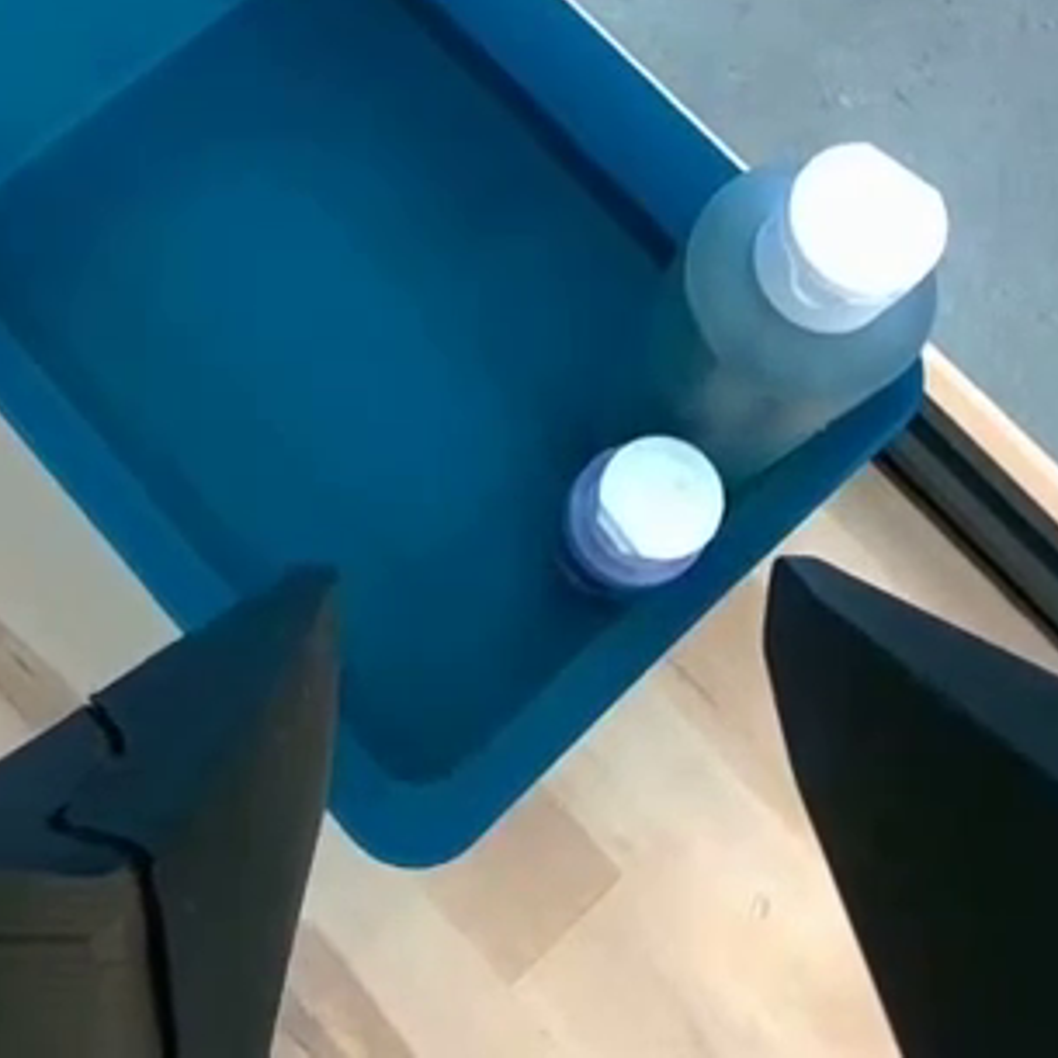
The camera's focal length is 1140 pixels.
Judging by the image, how wide do you think the white cap is, in metres? -> 0.027
What is the distance between the camera and the white cap, in metres? -> 0.241
